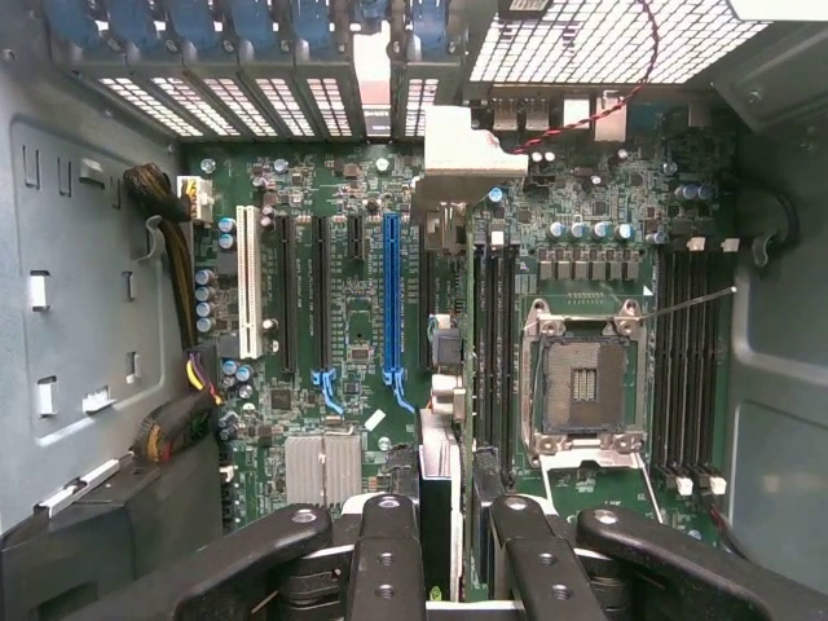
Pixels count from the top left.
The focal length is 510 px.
Looking at the picture, what's the actual width of the square silver processor socket? Roughly is fine. Reply in plain English. From the image, the width of the square silver processor socket is estimated at 78 mm.
How much is the distance from the green motherboard at (351,325) to the square silver processor socket at (582,381)? Roughly is fine. Reply in plain English. distance from the green motherboard to the square silver processor socket is roughly 143 mm
Tell me how far into the scene the square silver processor socket sits, measured from the camera. Roughly is fine. Reply in plain English. The distance from the camera to the square silver processor socket comes out to 308 mm.
